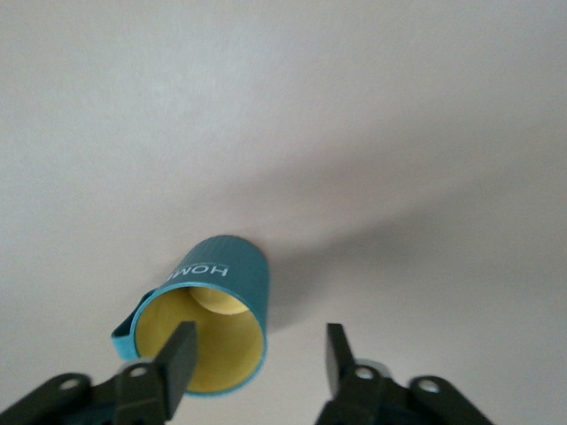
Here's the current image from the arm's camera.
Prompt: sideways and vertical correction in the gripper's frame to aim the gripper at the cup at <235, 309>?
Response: Left by 3.0 cm / down by 3.3 cm

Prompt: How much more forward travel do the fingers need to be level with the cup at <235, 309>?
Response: 11.8 cm

